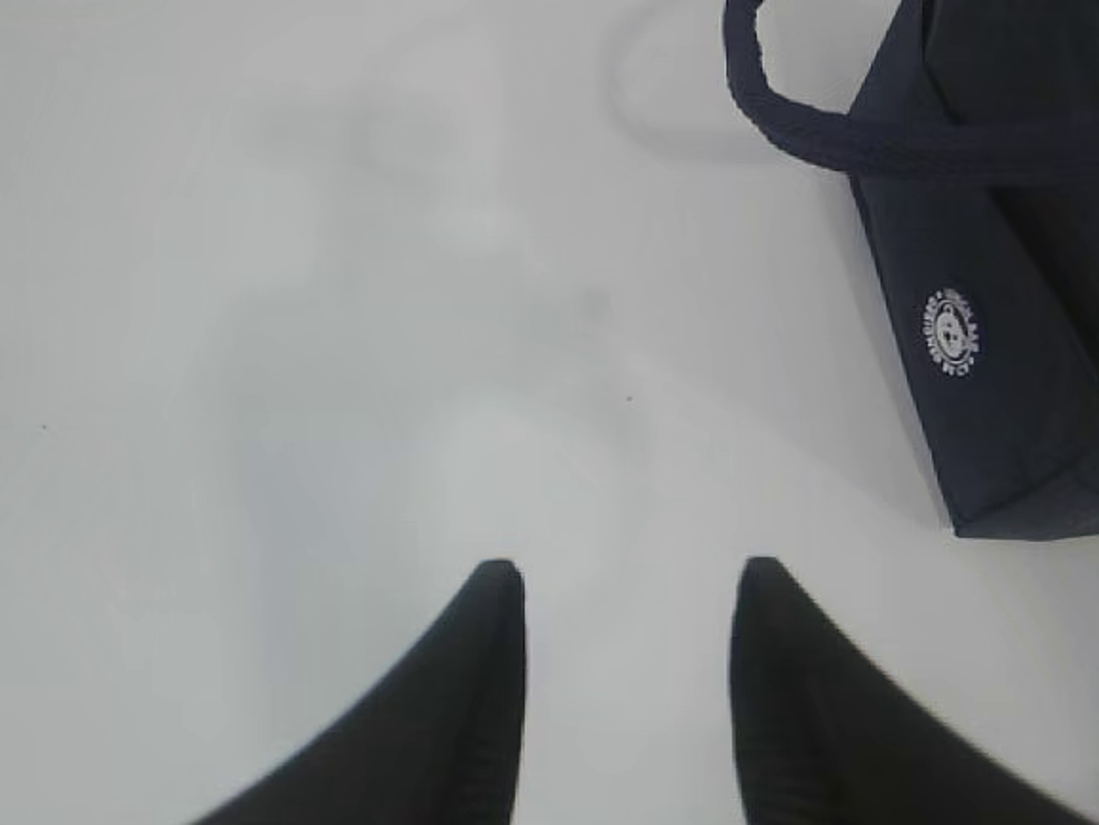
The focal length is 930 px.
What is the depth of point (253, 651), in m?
0.395
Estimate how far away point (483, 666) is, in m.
0.090
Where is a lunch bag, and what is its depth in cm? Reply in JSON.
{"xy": [1023, 145], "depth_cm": 24.8}
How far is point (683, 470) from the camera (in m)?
0.416
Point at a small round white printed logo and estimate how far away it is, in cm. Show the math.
Location: (947, 324)
Edges: (940, 292), (963, 374)
Span in pixels = √((963 − 940)² + (374 − 292)²) = 85 px
Actual span ≈ 3.3 cm
Distance from the camera = focal length × actual span ÷ span in pixels = 930 × 3.3 ÷ 85 = 36.1 cm
